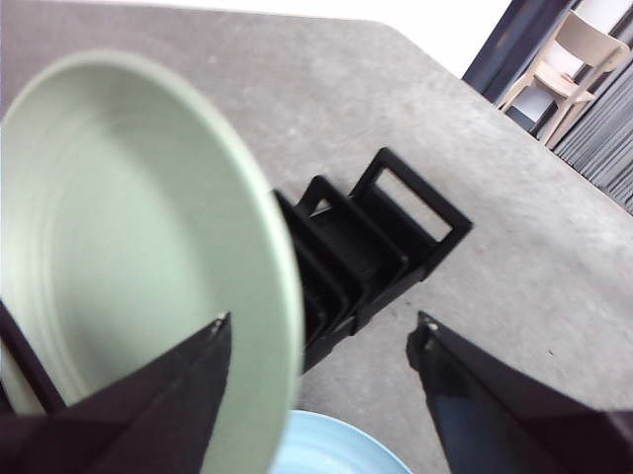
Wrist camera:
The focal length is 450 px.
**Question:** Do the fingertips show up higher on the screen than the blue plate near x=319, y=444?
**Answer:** yes

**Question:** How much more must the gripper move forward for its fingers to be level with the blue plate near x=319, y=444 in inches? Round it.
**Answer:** 4

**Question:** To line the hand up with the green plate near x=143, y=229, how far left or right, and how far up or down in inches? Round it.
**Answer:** left: 3, then up: 0

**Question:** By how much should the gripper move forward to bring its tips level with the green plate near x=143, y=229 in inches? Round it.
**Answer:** 3

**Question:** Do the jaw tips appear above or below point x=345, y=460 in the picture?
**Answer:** above

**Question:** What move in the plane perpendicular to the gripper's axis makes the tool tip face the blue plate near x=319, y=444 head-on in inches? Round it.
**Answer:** left: 0, then down: 6

